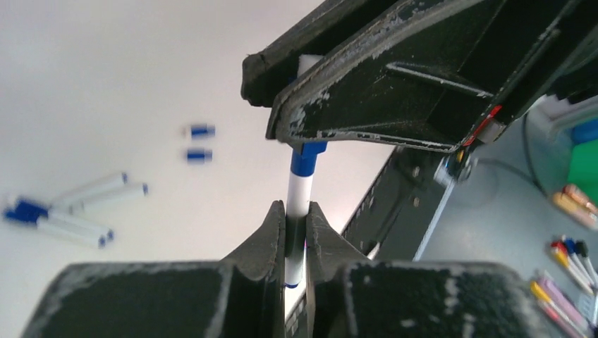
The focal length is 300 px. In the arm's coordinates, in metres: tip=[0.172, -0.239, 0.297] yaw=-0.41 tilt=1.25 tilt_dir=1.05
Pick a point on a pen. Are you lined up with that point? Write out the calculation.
Pen: at (300, 189)
Spot straight below the gripper: (232, 252)
Error right in the image ~ -0.009 m (measured parallel to the ground, though from here the point appears right of the landing spot)
Error up in the image ~ -0.001 m
Image right, in the arm's axes = (cos(yaw), sin(yaw)) = (cos(-0.41), sin(-0.41)) = (0.917, -0.399)
Image up, in the arm's axes = (-sin(yaw), cos(yaw)) = (0.399, 0.917)
Move = error right * image right + error up * image up = -0.009 * (0.917, -0.399) + (-0.001) * (0.399, 0.917) = (-0.009, 0.003) m
New position = tip + move = (0.172, -0.239) + (-0.009, 0.003) = (0.163, -0.236) m
Distance to move = sqrt((-0.009)**2 + 0.003**2) = 0.009 m
Lined up (within 0.02 m)? 0.009 < 0.02, so yes
